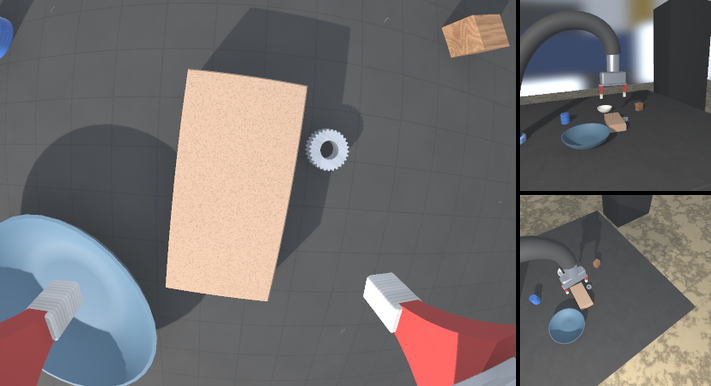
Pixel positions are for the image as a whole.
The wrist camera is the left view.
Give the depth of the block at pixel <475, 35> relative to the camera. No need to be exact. 6 inches.
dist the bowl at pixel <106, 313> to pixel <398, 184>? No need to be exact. 11 inches.
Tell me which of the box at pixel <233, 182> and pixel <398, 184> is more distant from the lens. Pixel <398, 184>.
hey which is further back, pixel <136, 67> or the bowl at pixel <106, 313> The bowl at pixel <106, 313>.
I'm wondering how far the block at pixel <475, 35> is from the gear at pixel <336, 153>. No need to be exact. 6 inches.
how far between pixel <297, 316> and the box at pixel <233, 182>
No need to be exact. 5 inches.
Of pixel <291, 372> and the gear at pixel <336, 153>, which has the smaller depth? The gear at pixel <336, 153>.
